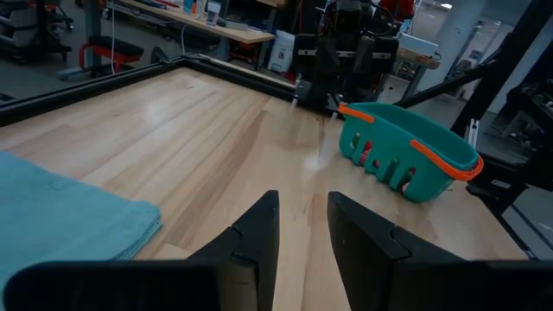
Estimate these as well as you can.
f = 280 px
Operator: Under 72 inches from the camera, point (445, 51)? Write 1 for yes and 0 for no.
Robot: 0
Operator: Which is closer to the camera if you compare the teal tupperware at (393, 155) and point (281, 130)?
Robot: the teal tupperware at (393, 155)
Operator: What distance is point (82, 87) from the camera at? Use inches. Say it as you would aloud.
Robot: eighteen inches
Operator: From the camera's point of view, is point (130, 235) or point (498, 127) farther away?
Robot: point (498, 127)
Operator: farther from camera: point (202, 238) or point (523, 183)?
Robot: point (523, 183)
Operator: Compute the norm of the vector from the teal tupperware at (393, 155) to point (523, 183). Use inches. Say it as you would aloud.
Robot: twenty-one inches
